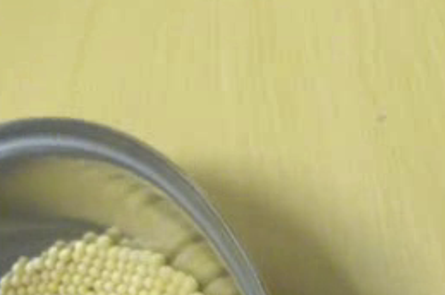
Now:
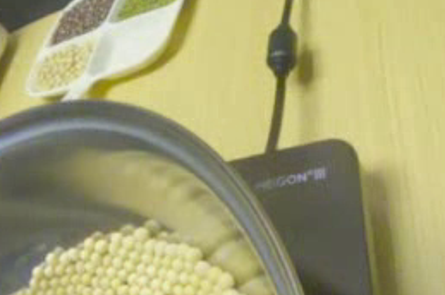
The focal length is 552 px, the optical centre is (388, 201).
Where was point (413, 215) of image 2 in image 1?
out of view
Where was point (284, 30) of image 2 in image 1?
out of view
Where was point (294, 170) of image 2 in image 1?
out of view
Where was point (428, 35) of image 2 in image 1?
out of view
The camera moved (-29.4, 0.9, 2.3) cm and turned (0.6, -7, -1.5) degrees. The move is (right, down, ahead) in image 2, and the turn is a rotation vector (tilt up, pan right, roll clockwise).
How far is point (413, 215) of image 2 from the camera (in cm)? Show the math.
Match in image 1: out of view, so can't triangulate
Estimated depth ≈ 28.4 cm
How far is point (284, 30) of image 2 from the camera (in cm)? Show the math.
Match in image 1: out of view, so can't triangulate
Estimated depth ≈ 33.0 cm
